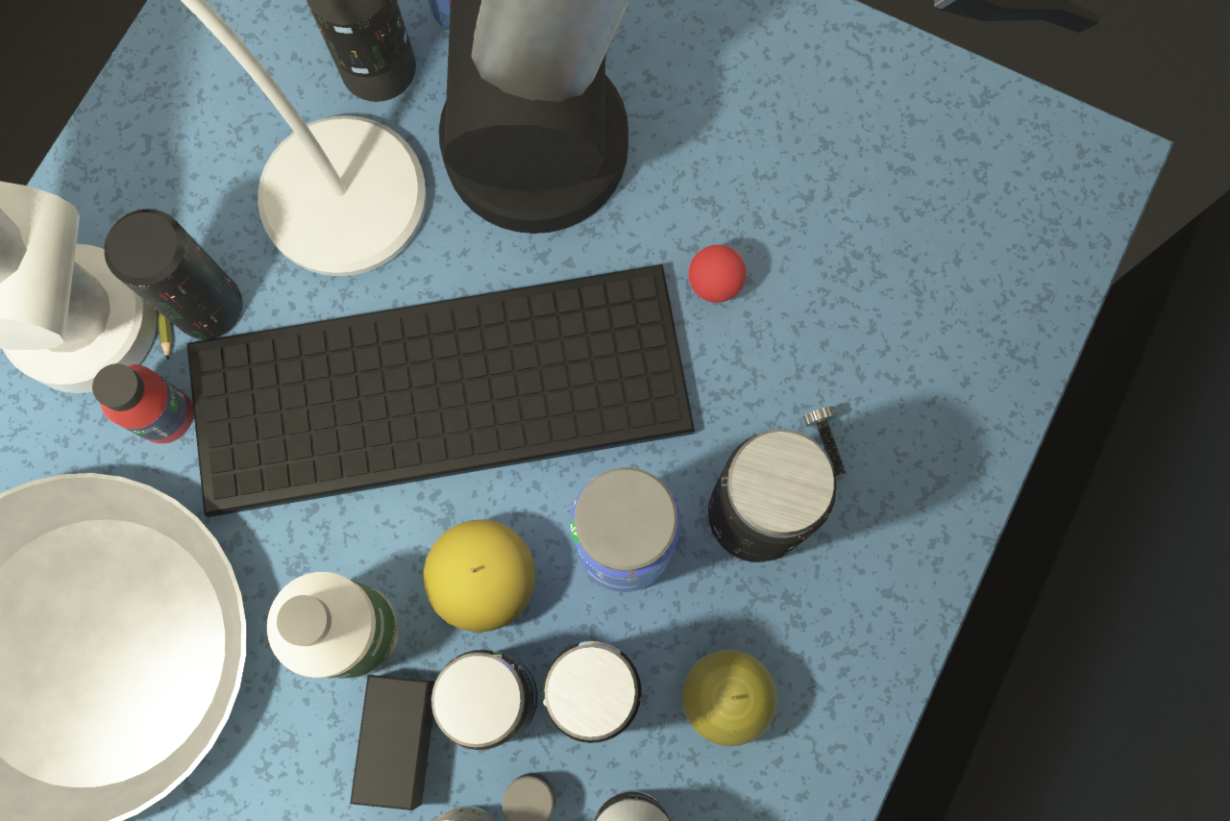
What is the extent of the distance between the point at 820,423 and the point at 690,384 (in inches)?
3.93

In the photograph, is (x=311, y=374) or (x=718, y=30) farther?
(x=718, y=30)

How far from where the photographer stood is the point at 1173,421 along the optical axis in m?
0.86

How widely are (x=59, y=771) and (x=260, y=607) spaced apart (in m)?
0.17

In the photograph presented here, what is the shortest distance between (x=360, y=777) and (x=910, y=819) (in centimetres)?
47.1

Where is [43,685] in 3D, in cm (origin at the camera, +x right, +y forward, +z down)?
(-40.1, 86.5, 19.3)

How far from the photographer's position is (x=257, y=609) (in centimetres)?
88.1

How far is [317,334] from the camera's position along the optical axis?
2.979ft

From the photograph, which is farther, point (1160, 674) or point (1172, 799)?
point (1160, 674)

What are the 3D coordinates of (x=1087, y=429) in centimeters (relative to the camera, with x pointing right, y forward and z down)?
(40.9, 106.8, 1.6)

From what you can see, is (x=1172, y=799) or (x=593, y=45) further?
(x=593, y=45)

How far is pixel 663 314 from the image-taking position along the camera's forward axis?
914mm

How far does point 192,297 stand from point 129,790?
0.34 m

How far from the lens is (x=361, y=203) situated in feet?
3.05

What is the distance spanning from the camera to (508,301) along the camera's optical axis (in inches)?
35.96

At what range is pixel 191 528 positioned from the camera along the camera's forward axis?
2.819 ft

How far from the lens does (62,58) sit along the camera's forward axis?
6.164ft

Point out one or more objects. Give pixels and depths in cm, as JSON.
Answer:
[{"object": "bolt", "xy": [826, 435], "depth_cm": 89.2}, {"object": "ball", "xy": [717, 273], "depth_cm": 89.2}]
